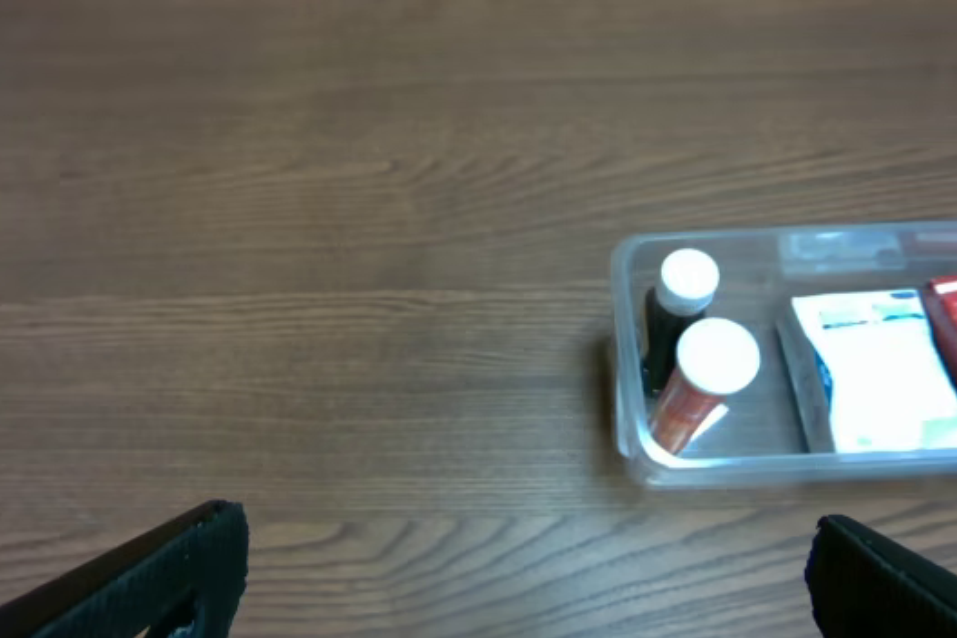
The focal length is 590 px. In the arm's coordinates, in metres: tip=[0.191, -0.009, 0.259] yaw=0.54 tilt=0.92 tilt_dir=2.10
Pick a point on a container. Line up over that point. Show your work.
Container: at (787, 261)
Going straight down, the gripper lands at: (519, 596)
Offset right in the picture ≈ 0.156 m
Offset up in the picture ≈ 0.178 m
Picture right, in the arm's axes = (cos(yaw), sin(yaw)) = (cos(0.54), sin(0.54)) = (0.858, 0.514)
Picture up, in the arm's axes = (-sin(yaw), cos(yaw)) = (-0.514, 0.858)
Move = offset right × picture right + offset up × picture up = 0.156 × (0.858, 0.514) + 0.178 × (-0.514, 0.858) = (0.042, 0.233) m
New position = tip + move = (0.191, -0.009) + (0.042, 0.233) = (0.233, 0.224) m
Distance to move = √(0.042² + 0.233²) = 0.237 m
Lined up before moving (within 0.02 m)? 0.237 ≥ 0.02, so no
